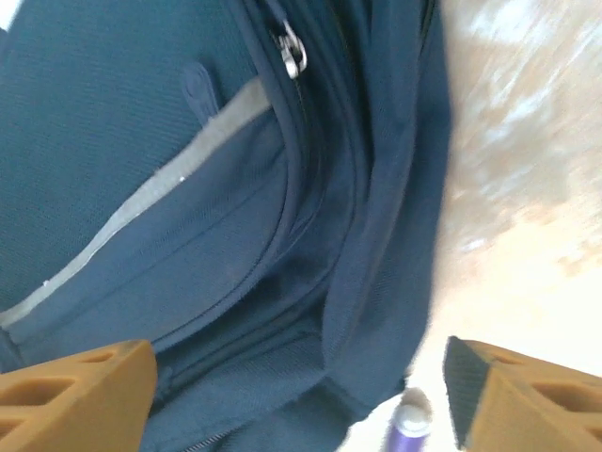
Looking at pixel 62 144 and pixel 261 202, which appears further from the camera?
pixel 62 144

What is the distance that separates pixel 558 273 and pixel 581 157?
42 millimetres

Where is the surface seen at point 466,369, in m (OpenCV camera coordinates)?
(0.038, 0.033, 0.084)

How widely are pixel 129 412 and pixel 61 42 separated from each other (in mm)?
150

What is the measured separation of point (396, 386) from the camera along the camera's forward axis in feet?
0.535

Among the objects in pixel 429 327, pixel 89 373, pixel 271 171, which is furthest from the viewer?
pixel 429 327

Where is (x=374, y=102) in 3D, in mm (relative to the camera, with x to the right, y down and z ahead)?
(25, -39, 120)

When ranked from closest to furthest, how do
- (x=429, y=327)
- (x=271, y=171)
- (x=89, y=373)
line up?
(x=89, y=373) → (x=271, y=171) → (x=429, y=327)

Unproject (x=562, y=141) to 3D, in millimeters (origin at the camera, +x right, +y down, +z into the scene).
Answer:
(92, -29, 128)

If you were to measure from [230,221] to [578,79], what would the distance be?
5.00 inches

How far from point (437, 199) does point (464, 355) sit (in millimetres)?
72

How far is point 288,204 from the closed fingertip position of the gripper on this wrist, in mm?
47

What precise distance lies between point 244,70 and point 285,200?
0.142 feet

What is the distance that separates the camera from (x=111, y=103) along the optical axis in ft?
0.482

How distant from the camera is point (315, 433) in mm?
144

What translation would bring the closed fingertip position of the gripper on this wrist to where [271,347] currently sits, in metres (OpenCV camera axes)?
(-0.011, 0.011, 0.039)

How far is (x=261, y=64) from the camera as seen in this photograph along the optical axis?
0.110m

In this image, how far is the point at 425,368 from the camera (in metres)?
0.166

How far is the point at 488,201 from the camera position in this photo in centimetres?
14.2

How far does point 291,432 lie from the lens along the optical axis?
143 mm

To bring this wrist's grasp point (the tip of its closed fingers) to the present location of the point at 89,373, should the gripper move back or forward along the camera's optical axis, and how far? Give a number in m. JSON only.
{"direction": "back", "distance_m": 0.021}

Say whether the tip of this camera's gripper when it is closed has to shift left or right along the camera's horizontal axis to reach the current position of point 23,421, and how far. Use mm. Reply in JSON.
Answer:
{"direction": "left", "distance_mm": 44}

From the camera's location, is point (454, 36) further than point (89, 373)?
Yes

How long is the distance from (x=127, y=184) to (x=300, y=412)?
0.115 metres

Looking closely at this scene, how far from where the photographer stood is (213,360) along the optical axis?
14.4 cm

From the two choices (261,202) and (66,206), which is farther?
(66,206)

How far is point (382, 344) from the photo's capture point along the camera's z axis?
0.153m
